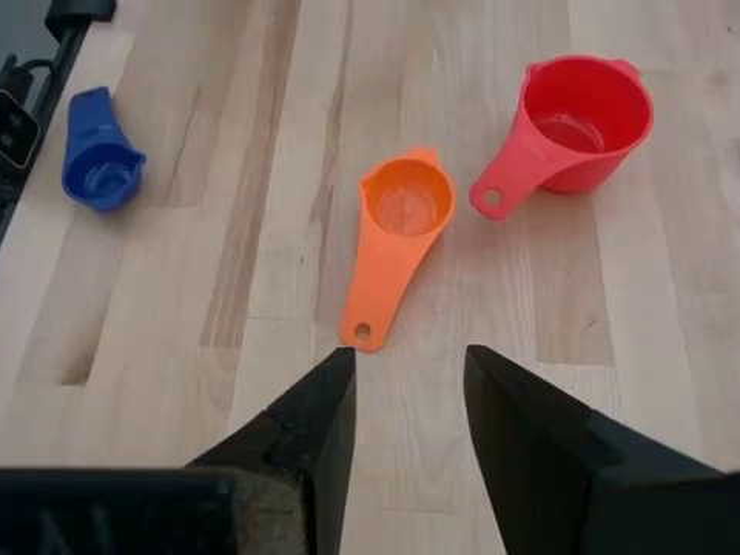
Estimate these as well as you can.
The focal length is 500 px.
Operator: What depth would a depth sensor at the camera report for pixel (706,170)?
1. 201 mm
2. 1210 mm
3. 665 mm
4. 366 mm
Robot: 4
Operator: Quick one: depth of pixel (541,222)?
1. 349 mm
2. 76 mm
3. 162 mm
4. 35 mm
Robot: 1
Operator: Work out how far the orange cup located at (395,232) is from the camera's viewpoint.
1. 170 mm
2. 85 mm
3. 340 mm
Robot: 3
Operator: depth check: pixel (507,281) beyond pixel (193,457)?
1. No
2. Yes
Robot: 2
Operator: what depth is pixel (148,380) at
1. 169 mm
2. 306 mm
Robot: 2
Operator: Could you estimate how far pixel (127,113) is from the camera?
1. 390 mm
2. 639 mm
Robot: 1
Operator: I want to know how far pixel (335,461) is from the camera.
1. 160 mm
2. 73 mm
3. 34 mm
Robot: 2
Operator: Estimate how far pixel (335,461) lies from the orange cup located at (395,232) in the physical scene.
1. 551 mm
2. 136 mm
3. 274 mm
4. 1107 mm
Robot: 3
